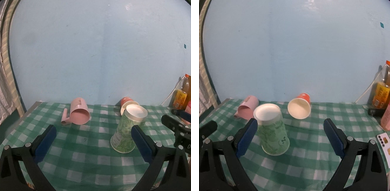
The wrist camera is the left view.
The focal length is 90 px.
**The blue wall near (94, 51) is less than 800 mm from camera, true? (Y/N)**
Y

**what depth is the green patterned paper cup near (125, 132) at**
201 mm

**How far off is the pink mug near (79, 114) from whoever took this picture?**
357 mm

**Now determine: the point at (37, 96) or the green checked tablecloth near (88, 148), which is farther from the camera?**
The point at (37, 96)

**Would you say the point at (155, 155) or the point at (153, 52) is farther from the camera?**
The point at (153, 52)

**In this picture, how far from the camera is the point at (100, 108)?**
437 mm

